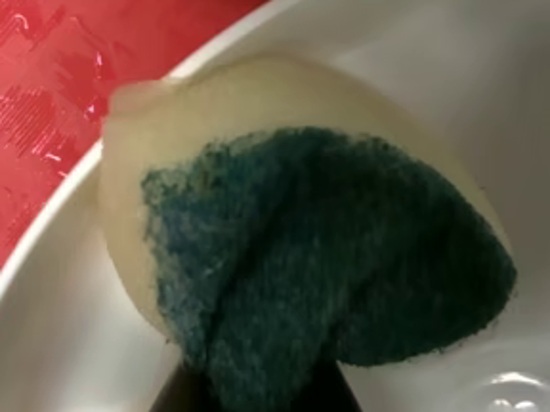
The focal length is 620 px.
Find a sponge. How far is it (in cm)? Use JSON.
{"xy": [304, 235], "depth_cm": 7.1}
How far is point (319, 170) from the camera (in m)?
0.070
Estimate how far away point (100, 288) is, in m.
0.092
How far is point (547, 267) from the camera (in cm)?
10.5
